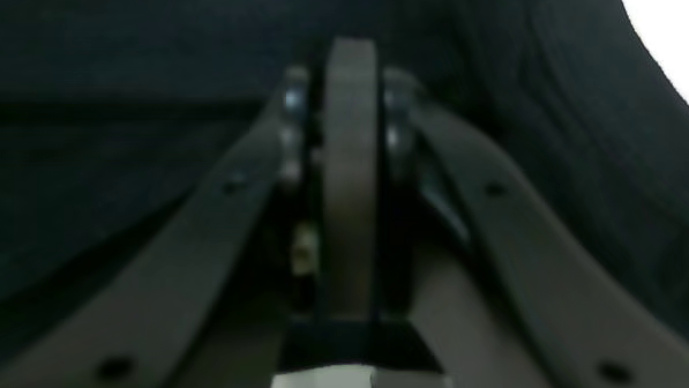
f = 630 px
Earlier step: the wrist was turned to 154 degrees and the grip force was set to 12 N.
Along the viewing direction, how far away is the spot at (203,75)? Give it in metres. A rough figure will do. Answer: About 0.17 m.
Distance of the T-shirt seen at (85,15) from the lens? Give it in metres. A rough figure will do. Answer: That's 0.18 m.
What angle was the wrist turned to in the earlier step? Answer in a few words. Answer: 154 degrees
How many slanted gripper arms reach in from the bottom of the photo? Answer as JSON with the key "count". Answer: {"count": 2}
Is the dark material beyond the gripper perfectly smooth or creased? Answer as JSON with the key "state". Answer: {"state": "creased"}
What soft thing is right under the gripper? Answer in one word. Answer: Cloth
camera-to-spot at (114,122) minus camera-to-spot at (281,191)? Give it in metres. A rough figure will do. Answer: Just about 0.09 m.
